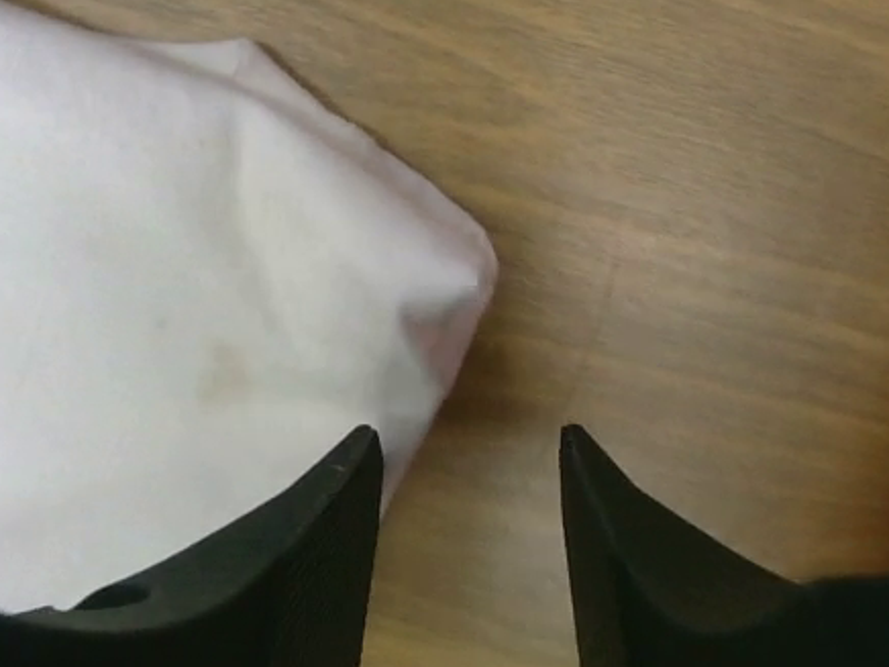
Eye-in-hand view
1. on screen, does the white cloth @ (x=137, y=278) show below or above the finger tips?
The white cloth @ (x=137, y=278) appears above the finger tips in the image.
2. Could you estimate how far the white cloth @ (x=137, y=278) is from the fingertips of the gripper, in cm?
6.7 centimeters from the fingertips.
